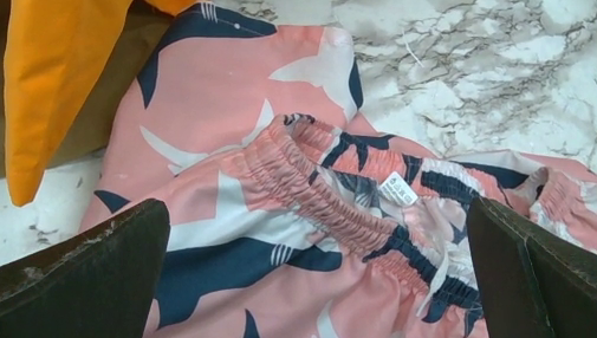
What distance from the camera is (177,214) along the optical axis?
0.783 ft

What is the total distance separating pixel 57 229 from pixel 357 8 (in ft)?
0.900

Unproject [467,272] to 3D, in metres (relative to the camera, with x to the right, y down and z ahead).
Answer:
(0.087, 0.053, 0.256)

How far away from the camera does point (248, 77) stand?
33.8 cm

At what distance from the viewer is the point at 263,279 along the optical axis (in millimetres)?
262

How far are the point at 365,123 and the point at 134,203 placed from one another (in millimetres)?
171

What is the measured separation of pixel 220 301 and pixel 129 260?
135mm

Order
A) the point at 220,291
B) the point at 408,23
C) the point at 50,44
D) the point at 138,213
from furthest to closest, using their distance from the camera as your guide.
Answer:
the point at 408,23 → the point at 220,291 → the point at 50,44 → the point at 138,213

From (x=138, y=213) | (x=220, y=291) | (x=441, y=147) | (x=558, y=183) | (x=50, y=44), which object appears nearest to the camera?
(x=138, y=213)

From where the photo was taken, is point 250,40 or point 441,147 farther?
point 441,147

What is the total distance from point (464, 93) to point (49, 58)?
30.8 centimetres

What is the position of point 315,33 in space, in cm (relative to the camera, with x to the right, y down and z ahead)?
(1.2, -9.3, 34.8)

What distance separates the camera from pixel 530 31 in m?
0.444

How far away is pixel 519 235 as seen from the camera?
0.108 m

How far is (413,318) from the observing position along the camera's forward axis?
0.268 meters

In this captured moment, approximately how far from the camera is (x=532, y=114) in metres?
0.411

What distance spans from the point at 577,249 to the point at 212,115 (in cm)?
25.2

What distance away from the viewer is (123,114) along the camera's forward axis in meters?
0.305

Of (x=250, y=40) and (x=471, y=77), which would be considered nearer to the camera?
(x=250, y=40)

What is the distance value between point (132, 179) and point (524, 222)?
23.2 centimetres

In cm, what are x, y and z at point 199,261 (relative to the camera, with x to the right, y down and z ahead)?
(-4.6, 4.3, 24.6)

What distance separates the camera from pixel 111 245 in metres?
0.116
